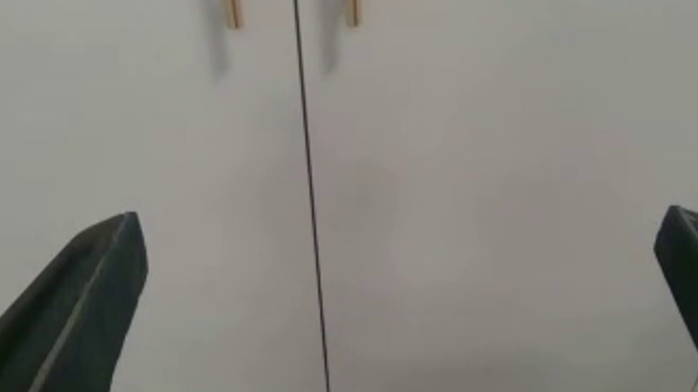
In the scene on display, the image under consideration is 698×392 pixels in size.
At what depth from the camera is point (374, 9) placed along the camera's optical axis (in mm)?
503

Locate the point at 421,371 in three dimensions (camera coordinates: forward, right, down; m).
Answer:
(0.734, 0.076, 0.191)

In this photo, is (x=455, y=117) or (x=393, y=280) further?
(x=393, y=280)

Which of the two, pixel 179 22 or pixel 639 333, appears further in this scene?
pixel 639 333

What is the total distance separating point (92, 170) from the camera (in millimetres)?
572

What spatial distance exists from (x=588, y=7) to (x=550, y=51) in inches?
1.55

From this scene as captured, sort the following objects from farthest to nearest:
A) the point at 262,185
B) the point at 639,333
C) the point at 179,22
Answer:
1. the point at 639,333
2. the point at 262,185
3. the point at 179,22

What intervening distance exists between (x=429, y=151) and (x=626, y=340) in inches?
12.85

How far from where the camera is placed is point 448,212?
1.999 feet

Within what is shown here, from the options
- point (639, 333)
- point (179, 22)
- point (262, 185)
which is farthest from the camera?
point (639, 333)

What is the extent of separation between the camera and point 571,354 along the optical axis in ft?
2.38

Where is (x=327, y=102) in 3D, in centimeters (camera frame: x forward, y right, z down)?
(54.4, -1.7, -7.1)

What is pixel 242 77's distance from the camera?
0.53 m

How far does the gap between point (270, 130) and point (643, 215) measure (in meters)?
0.34

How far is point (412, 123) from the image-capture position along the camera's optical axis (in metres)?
0.56

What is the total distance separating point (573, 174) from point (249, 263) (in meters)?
0.30

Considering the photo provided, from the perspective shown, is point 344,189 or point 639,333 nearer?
point 344,189

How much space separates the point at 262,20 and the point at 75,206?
0.771ft

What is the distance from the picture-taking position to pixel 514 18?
0.51 m

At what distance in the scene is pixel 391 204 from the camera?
0.60m

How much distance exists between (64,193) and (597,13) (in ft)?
1.46

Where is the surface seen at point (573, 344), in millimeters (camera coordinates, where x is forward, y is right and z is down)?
(716, 236, 157)

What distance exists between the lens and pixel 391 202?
1.967ft
